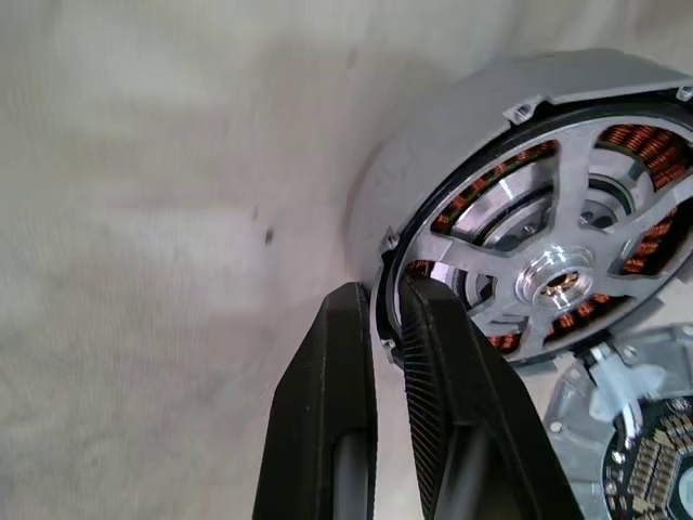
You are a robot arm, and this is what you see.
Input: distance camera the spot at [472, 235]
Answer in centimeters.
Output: 10.1 cm.
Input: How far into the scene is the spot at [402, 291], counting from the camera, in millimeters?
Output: 88 mm.
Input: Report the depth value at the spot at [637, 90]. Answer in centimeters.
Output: 8.3 cm.
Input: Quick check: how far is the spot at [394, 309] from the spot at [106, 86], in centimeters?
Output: 8.0 cm.
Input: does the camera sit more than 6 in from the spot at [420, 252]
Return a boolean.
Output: False
